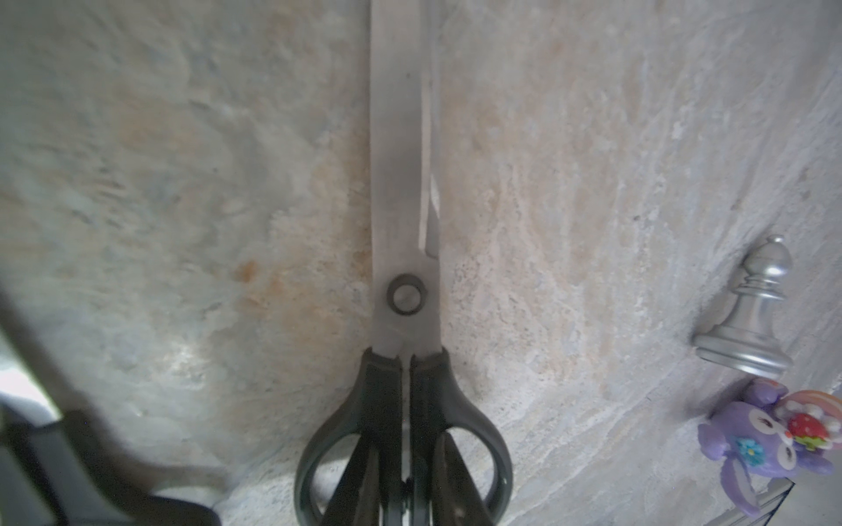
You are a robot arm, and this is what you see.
(1) How much further along its pointing direction must the tool tip go to reach the level of the silver pawn at (747,314)?
A) 3.9 cm
B) 10.5 cm
C) 6.4 cm
D) 17.3 cm
Solution: A
(2) is the silver pawn at (747,314) left of the jaws
A) No
B) Yes
Solution: A
(3) Point the gripper at the silver pawn at (747,314): going by the camera picture, up or down?
A) down
B) up
Solution: B
